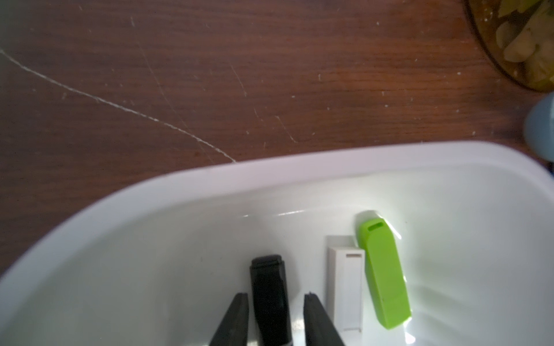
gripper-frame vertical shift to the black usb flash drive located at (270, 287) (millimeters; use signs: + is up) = +6
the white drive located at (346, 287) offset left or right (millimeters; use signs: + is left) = -36
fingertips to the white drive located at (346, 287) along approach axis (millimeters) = 5
